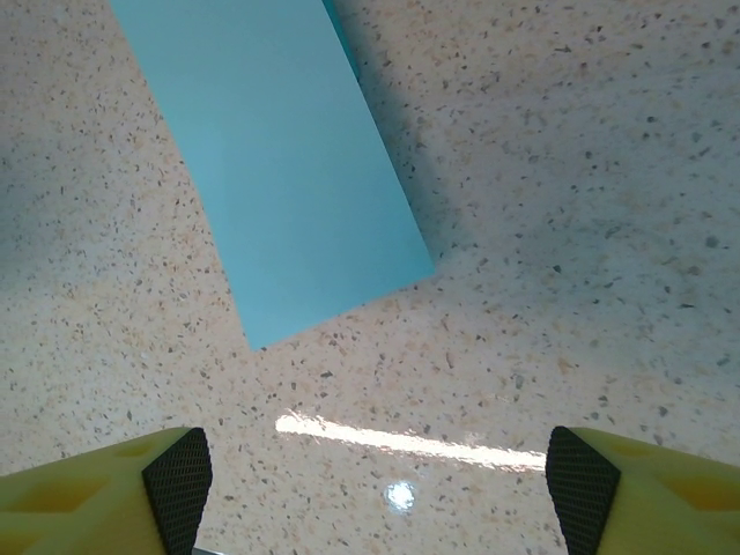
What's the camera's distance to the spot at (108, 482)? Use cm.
6.7
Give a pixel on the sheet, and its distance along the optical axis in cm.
(272, 162), 18.6 cm
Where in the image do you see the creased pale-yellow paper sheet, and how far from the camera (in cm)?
Not in the image
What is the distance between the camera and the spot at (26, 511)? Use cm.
6.3
